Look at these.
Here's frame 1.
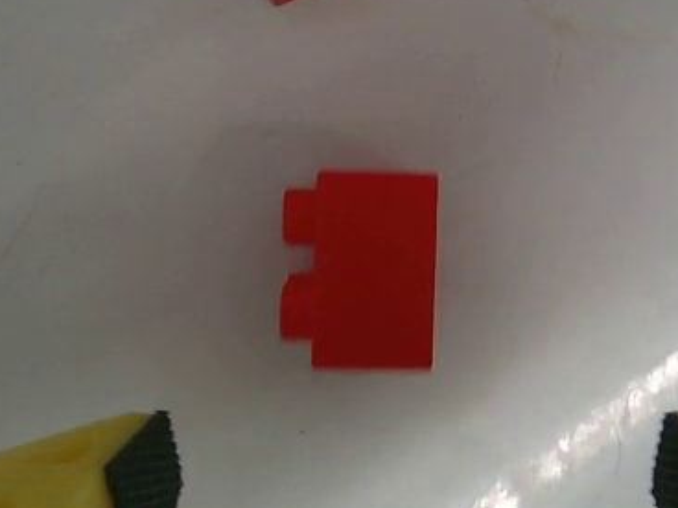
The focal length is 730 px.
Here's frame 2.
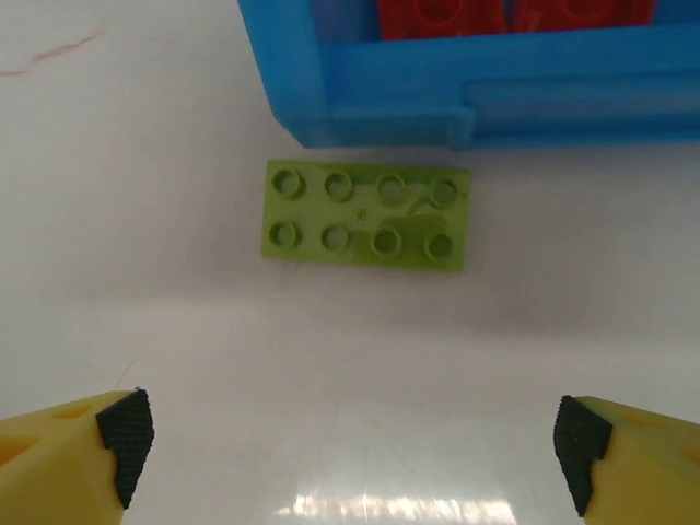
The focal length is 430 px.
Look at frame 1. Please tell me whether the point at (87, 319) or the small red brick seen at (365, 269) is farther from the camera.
The point at (87, 319) is more distant.
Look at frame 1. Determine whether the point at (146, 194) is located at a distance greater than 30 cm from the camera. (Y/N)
N
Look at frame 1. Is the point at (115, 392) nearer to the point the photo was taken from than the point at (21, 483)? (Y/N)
N
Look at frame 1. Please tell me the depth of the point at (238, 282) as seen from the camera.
That's 14.5 cm.
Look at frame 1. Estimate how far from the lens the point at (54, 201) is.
Roughly 14.3 cm.
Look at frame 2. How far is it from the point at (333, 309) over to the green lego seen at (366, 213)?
Roughly 3.4 cm.
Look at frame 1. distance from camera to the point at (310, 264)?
It's 14.5 cm away.
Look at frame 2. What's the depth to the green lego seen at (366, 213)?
Close to 13.1 cm.
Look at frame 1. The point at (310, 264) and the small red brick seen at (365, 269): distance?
Roughly 3.2 cm.
